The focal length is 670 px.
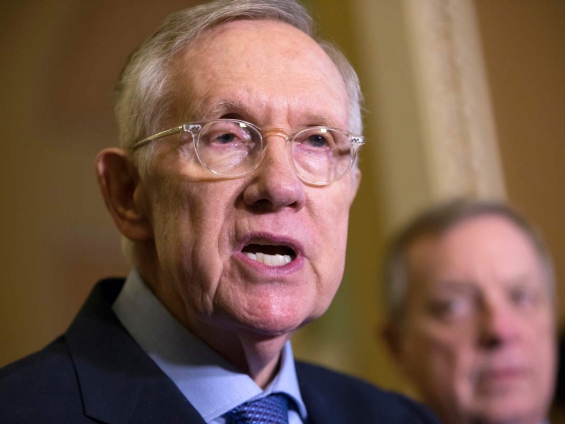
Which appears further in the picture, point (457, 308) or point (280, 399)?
point (457, 308)

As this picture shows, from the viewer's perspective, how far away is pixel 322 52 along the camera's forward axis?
71.0 inches

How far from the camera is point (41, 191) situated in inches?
219

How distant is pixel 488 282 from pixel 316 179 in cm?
138

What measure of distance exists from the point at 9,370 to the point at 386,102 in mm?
3251

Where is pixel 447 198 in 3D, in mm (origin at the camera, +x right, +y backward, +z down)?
(996, -4065, -84)

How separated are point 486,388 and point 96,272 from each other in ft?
12.5

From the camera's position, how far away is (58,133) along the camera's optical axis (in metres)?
5.71

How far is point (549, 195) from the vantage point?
4.48m

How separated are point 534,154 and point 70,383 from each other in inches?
146

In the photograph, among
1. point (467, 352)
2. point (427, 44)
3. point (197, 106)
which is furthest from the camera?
point (427, 44)

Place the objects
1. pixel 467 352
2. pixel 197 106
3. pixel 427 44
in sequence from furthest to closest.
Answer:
1. pixel 427 44
2. pixel 467 352
3. pixel 197 106

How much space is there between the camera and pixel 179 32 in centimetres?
172

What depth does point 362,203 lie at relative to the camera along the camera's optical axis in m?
4.56

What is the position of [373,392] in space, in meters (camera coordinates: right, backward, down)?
(0.29, -2.16, 0.58)

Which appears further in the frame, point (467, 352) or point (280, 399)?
point (467, 352)

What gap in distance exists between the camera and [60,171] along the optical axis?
18.7 feet

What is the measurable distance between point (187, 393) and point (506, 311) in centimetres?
159

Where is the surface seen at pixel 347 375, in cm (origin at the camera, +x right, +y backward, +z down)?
(22, -227, 55)

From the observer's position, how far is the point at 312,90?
167 centimetres

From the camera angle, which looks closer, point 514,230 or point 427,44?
point 514,230

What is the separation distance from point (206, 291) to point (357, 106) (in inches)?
29.5

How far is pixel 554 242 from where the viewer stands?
175 inches
